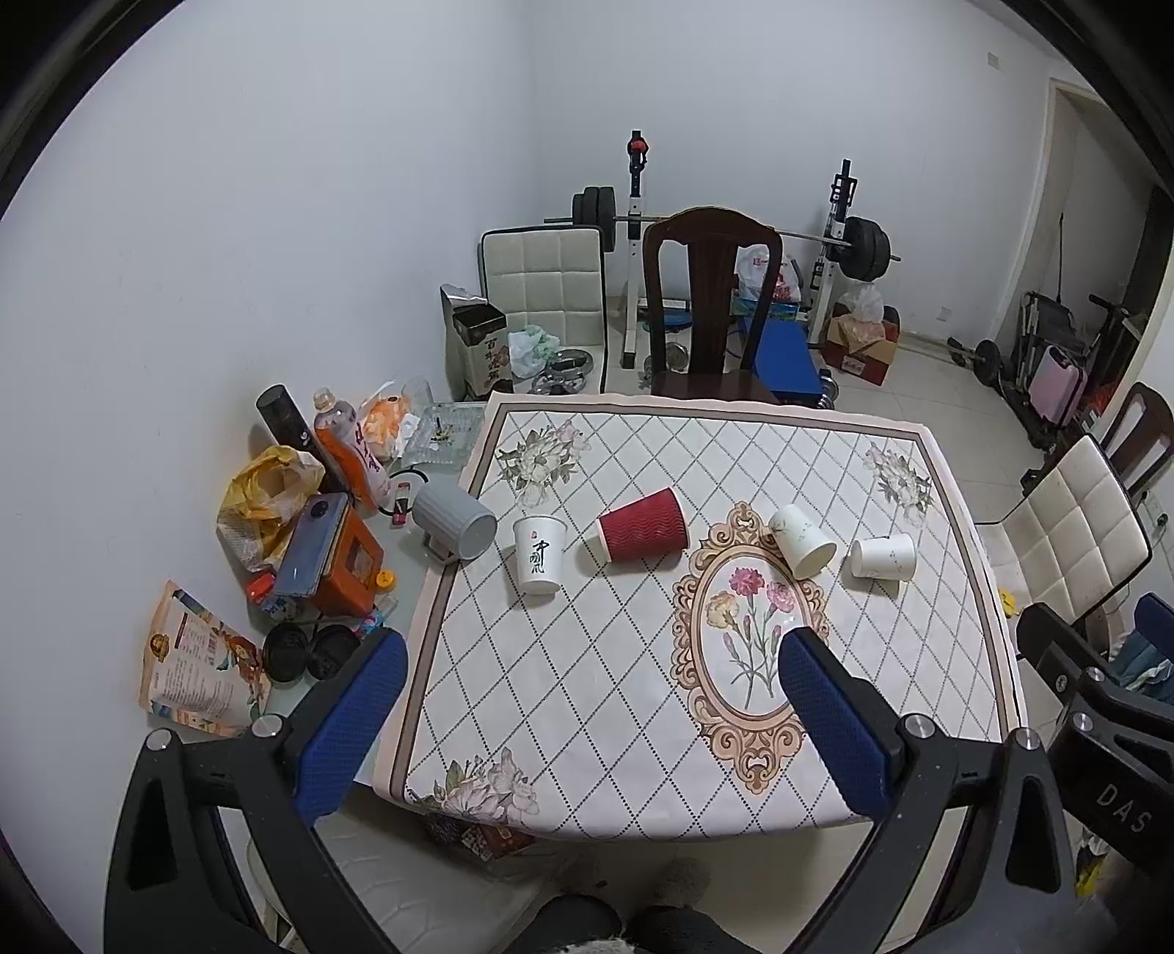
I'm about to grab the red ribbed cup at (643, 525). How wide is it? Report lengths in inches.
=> 4.4 inches, roughly.
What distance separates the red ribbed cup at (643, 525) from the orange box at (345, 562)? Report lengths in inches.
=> Roughly 15.3 inches.
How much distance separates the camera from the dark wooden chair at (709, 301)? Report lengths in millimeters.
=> Somewhere near 1239 millimeters.
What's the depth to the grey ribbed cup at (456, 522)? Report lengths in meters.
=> I'd say 0.573 meters.
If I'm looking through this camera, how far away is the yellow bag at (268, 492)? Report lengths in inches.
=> 20.0 inches or so.
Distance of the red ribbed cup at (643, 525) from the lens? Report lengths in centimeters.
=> That's 56.3 centimeters.
